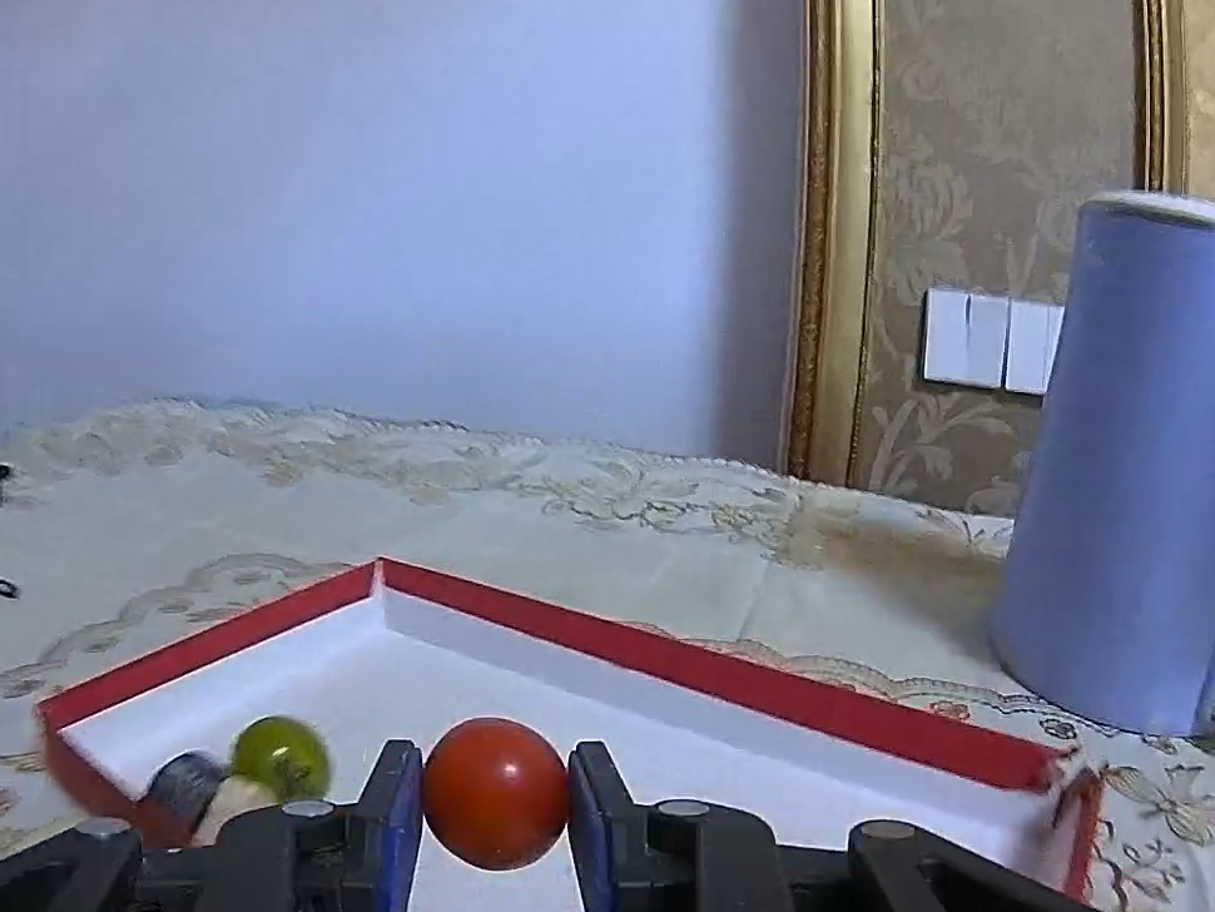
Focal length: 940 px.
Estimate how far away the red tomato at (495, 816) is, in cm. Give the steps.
Real size ≈ 2.2 cm
Edge pixels: (495, 717), (495, 871)
Size in the image = 871 − 717 = 154 px
Distance = focal length × real size / size in the image = 940 × 2.2 / 154 = 13.4 cm
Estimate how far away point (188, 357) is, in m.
1.156
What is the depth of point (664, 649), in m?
0.357
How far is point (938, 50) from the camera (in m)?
0.743
